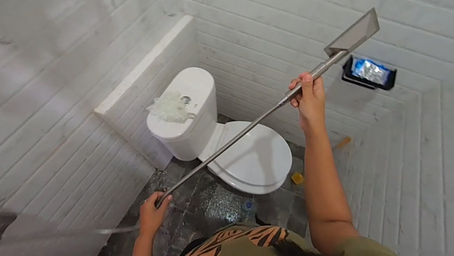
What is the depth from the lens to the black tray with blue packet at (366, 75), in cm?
80.6
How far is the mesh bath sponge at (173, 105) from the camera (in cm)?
83.4
